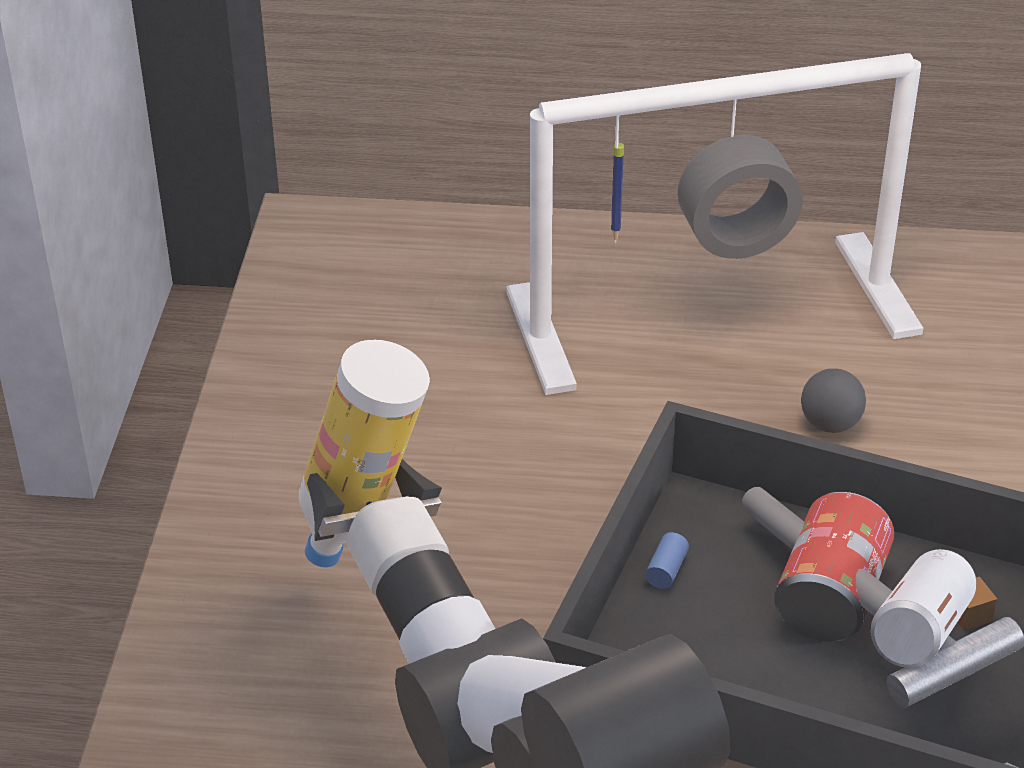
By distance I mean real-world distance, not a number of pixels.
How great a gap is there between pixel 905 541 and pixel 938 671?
241 mm

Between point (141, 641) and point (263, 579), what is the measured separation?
117mm

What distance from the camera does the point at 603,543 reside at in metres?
1.625

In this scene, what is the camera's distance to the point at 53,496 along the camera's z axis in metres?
2.717

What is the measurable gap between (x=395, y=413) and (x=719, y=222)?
0.499 metres

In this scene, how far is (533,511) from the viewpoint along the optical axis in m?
1.761

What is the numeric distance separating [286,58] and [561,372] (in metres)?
1.829

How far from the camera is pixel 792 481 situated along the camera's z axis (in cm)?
174.5

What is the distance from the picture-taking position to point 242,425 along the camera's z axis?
1848 mm

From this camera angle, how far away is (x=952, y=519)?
1702 mm

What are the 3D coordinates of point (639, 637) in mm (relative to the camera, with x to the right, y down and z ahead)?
(105, 208, 1644)

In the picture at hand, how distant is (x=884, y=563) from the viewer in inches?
65.21

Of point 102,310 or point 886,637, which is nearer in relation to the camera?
point 886,637

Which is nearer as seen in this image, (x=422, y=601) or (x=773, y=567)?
(x=422, y=601)

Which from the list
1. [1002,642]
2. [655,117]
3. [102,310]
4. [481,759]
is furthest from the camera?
[655,117]

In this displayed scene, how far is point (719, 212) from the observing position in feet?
10.515

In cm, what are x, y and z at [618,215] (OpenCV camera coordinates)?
(9.9, -15.6, 185.9)
